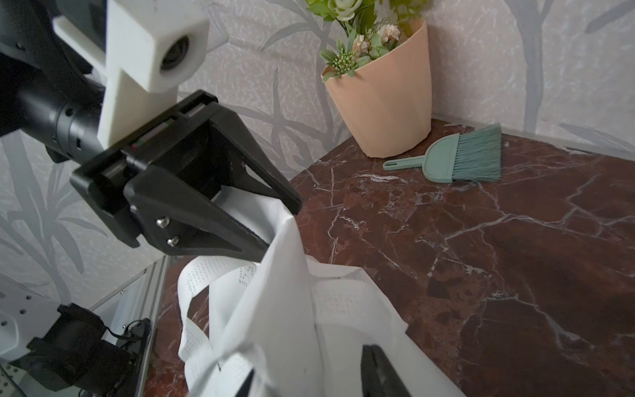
Which is nearer to the camera, would you say: the spot at pixel (484, 210) or the spot at pixel (323, 22)?
The spot at pixel (484, 210)
Depth comparison between the spot at pixel (488, 152) and the spot at pixel (523, 374): which is farther?
The spot at pixel (488, 152)
The spot at pixel (598, 48) or the spot at pixel (93, 167): which one is nearer the camera?
The spot at pixel (93, 167)
What distance is the spot at pixel (480, 176) from the camera at?
14.7 inches
Length of the straight line joining the spot at pixel (523, 374) and the spot at pixel (323, 22)?
27.9 inches
Please estimate how far the spot at pixel (488, 152) lies from the spot at pixel (598, 48).
6.0 inches
How far is the spot at pixel (480, 176) away from the spot at pixel (484, 210)?
2.3 inches
